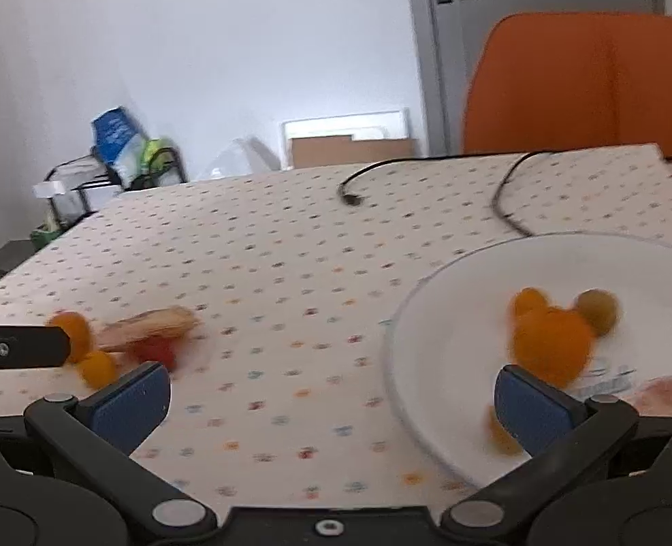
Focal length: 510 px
Work out how far the big orange seen at (550, 342) is from the camera's viewpoint. Give it in cm. Format: JSON
Answer:
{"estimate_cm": 21.9}
What is the distance between the camera and the surface at (542, 77)? Give it in cm. Format: JSON
Answer:
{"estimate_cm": 64.6}
Which is nearer to us in this shot, the surface at (235, 229) or the surface at (71, 119)? Format: JSON
Answer:
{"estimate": "surface at (235, 229)"}
Along the viewing direction, how far away is the surface at (396, 120)? Give it in cm. Format: JSON
Answer:
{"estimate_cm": 170.4}
How far is the surface at (35, 154) from where the picture was taken? Give it in cm. Format: JSON
Answer:
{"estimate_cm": 216.2}
Depth of the surface at (432, 120) from the viewer? Give it in cm. Format: JSON
Answer:
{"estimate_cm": 167.5}
Estimate, in the real 3D scene, the distance from the big orange seen at (550, 342) to the surface at (67, 238). Give it in cm. Format: JSON
Answer:
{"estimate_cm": 54.1}
